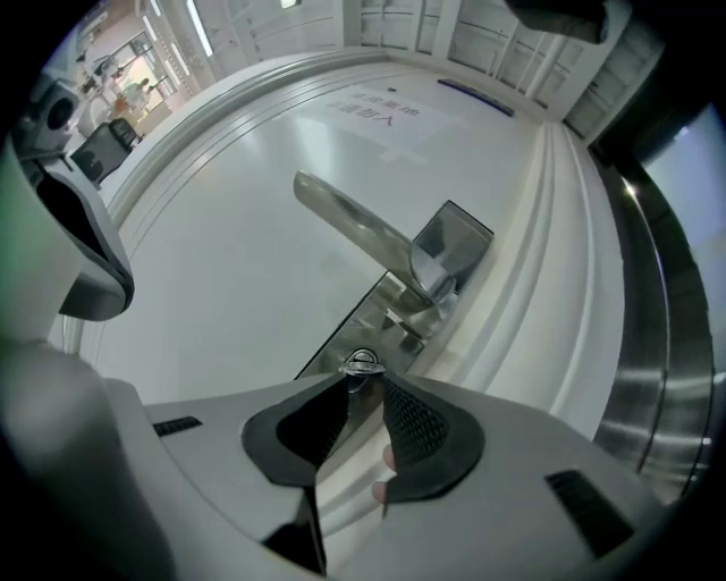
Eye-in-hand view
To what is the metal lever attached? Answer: A shiny metal plate
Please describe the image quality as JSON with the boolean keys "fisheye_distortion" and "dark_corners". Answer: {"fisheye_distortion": true, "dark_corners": true}
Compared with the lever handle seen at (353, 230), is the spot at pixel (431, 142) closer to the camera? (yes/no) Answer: no
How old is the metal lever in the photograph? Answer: The age of the lever cannot be determined from the photograph.
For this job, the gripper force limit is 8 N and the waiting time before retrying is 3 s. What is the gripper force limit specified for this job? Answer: The gripper force limit specified for this job is 8 N.
